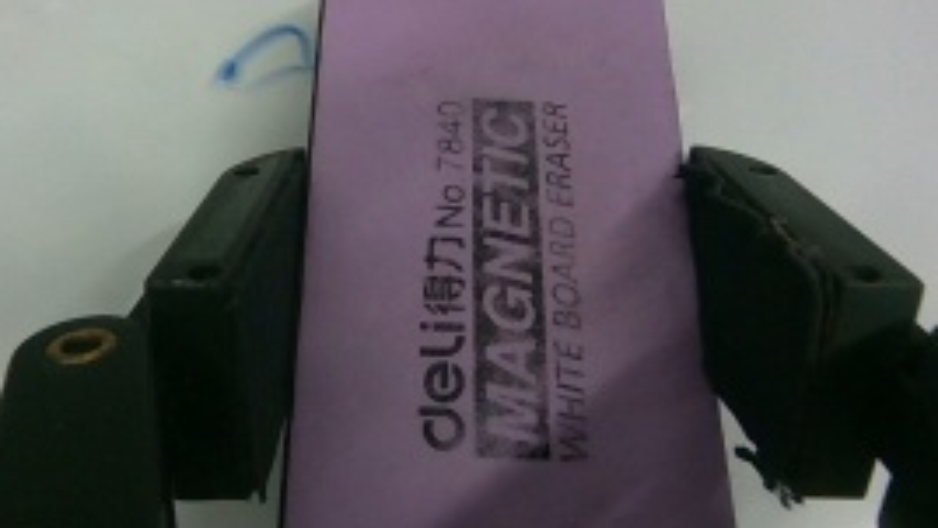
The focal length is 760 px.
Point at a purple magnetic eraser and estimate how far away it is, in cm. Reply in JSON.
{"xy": [509, 473], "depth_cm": 7.5}
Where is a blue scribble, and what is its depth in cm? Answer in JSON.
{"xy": [281, 33], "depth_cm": 13.9}
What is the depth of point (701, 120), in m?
0.137
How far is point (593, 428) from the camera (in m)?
0.077
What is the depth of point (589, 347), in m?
0.081
